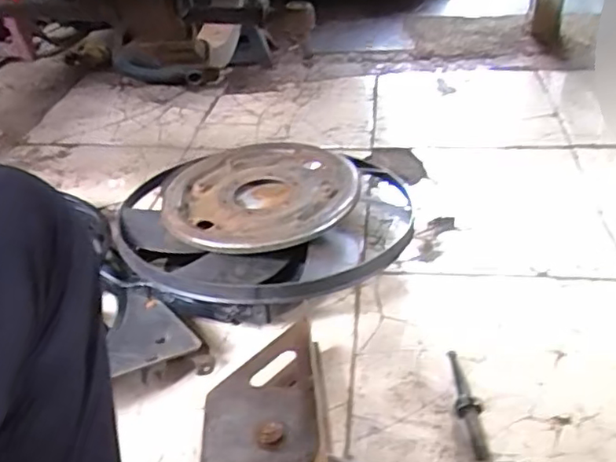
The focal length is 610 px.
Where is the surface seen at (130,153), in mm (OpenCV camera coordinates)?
(-375, -164, 1289)

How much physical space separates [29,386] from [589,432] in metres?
0.586

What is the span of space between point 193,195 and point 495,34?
0.921 m

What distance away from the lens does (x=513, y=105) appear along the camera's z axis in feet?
4.019

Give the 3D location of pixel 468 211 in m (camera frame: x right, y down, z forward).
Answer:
(0.267, -0.032, 1.013)

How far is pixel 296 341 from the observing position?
74.5cm

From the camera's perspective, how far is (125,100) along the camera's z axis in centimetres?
147.8

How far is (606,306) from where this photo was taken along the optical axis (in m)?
0.822

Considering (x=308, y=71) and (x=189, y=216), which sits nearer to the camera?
(x=189, y=216)

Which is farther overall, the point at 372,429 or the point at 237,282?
the point at 237,282

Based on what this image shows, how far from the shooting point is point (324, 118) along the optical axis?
133.1 centimetres

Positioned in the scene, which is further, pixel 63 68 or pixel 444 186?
pixel 63 68

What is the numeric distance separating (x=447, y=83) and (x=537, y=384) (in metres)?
0.805

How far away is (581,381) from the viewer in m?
0.732

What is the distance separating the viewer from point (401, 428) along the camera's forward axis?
713mm

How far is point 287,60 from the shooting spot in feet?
5.306

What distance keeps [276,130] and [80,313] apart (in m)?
0.992

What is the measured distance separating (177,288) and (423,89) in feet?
2.603

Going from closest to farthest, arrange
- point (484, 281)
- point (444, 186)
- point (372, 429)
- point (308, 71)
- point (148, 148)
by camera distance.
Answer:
point (372, 429)
point (484, 281)
point (444, 186)
point (148, 148)
point (308, 71)

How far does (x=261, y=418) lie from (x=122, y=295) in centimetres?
32.1

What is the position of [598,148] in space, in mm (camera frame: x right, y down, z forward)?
(507, -143, 1064)

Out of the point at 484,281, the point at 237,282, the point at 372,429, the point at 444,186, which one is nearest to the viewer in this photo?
the point at 372,429

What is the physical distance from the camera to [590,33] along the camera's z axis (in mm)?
1361
